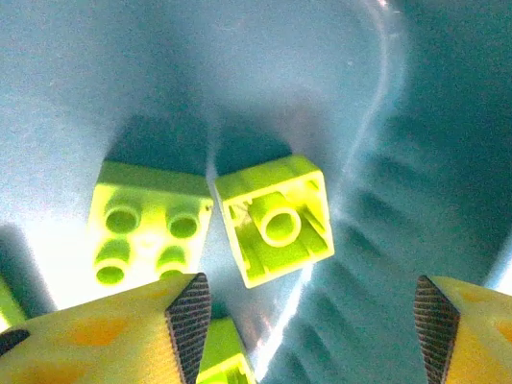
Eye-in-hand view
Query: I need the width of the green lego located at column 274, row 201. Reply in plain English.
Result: The green lego located at column 274, row 201 is roughly 0.032 metres across.
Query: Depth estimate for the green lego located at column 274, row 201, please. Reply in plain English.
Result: The distance from the camera to the green lego located at column 274, row 201 is 0.116 metres.
